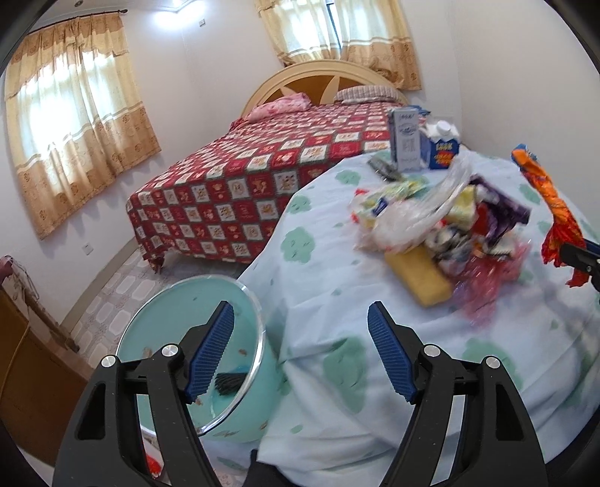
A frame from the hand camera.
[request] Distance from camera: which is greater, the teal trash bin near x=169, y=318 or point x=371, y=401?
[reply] teal trash bin near x=169, y=318
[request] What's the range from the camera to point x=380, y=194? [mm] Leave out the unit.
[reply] 238
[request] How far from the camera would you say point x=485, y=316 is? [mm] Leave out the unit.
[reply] 147
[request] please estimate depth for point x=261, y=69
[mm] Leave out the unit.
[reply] 2104
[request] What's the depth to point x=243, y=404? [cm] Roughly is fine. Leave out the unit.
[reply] 16
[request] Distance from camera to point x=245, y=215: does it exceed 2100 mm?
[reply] No.
